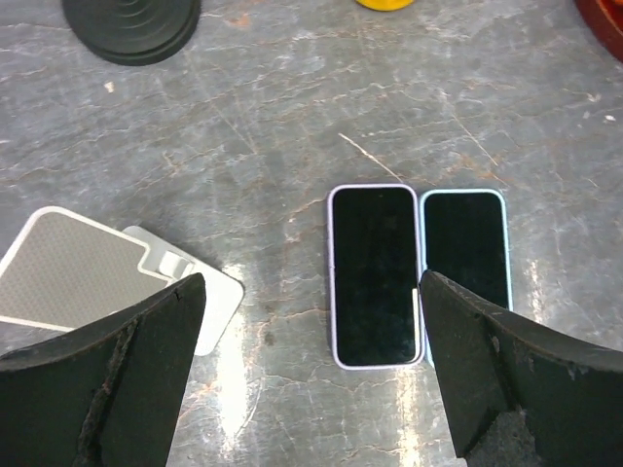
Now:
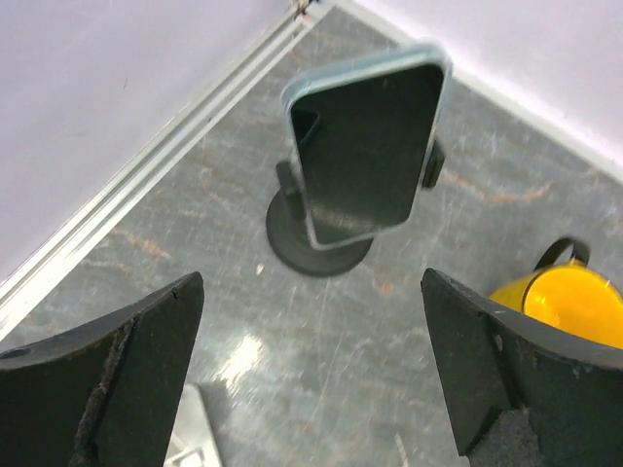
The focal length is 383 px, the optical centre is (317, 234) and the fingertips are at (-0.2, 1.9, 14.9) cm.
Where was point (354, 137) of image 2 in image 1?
out of view
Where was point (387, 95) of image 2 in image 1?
out of view
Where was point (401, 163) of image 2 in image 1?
out of view
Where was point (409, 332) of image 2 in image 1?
[290, 42]
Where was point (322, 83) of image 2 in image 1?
out of view
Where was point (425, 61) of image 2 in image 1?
out of view
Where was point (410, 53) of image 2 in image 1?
out of view
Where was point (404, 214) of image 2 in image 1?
out of view
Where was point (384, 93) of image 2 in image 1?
out of view
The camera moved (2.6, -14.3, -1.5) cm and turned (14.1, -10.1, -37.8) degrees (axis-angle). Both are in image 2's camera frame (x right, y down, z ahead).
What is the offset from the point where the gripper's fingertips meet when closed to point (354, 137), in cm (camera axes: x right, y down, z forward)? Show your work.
Same point in image 1: out of view, so can't triangulate
Depth by eye: about 18.1 cm
Right of the camera = (x - centre x) * depth / focal length = (354 - 317) * 18.1 / 383 = 1.7 cm
Down from the camera = (y - centre y) * depth / focal length = (137 - 234) * 18.1 / 383 = -4.6 cm
Offset = (right, down, depth) - fingertips = (1.7, -4.6, 18.1) - (-0.2, 1.9, 14.9) = (1.9, -6.5, 3.2) cm
Between the fingers? no
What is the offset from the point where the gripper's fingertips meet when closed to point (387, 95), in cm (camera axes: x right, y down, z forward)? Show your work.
Same point in image 1: out of view, so can't triangulate
Depth by eye: about 16.3 cm
Right of the camera = (x - centre x) * depth / focal length = (387 - 317) * 16.3 / 383 = 3.0 cm
Down from the camera = (y - centre y) * depth / focal length = (95 - 234) * 16.3 / 383 = -5.9 cm
Offset = (right, down, depth) - fingertips = (3.0, -5.9, 16.3) - (-0.2, 1.9, 14.9) = (3.2, -7.8, 1.4) cm
Between the fingers? no
